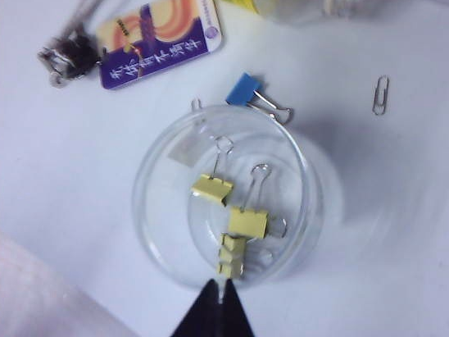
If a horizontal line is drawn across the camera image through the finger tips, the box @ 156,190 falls above it.
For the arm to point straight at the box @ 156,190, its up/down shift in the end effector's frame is 9.7 centimetres down.
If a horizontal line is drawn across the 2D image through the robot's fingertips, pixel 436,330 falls below it.
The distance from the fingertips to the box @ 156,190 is 19.5 centimetres.
